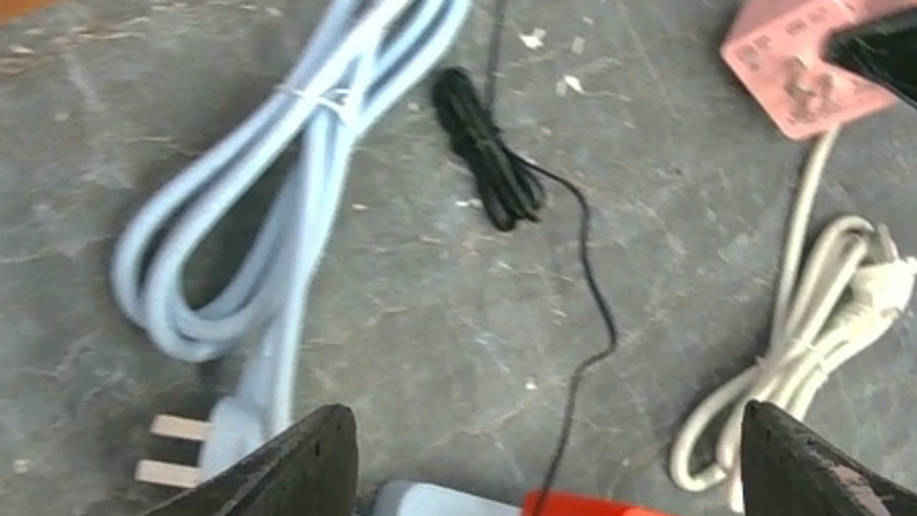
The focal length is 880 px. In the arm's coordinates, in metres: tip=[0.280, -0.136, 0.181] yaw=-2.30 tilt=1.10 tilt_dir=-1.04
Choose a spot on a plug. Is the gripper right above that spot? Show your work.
Plug: at (241, 423)
Spot straight below the gripper: (287, 424)
Offset right in the image ≈ -0.022 m
Offset up in the image ≈ 0.001 m
Image right, in the arm's axes = (cos(yaw), sin(yaw)) = (cos(-2.30), sin(-2.30)) = (-0.666, -0.746)
Image up, in the arm's axes = (-sin(yaw), cos(yaw)) = (0.746, -0.666)
Move = offset right · image right + offset up · image up = -0.022 · (-0.666, -0.746) + 0.001 · (0.746, -0.666) = (0.015, 0.016) m
Target = tip + move = (0.280, -0.136) + (0.015, 0.016) = (0.295, -0.120) m
Distance to move = √(0.015² + 0.016²) = 0.022 m
Lined up (within 0.02 m)? 0.022 ≥ 0.02, so no
